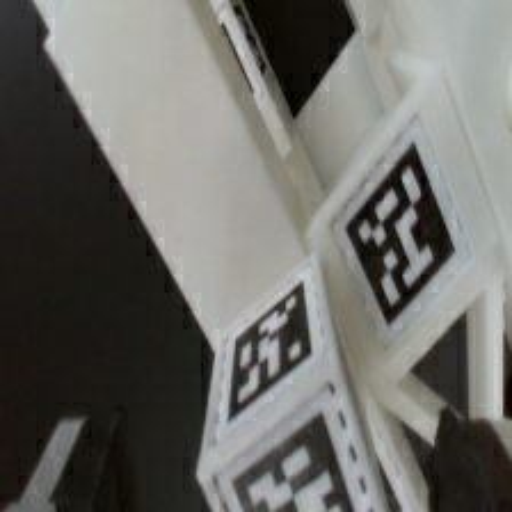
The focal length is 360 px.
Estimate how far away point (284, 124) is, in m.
0.16
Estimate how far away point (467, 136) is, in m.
0.09
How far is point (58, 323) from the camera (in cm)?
20.7
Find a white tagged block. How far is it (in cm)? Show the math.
Location: (284, 430)
Opposite edges: (206, 425), (349, 384)
Span in the image = sqrt((349 - 206)^2 + (425 - 384)^2) = 149 px
True span: about 3.1 cm
Distance = focal length * true span / span in the image = 360 * 3.1 / 149 = 7.5 cm
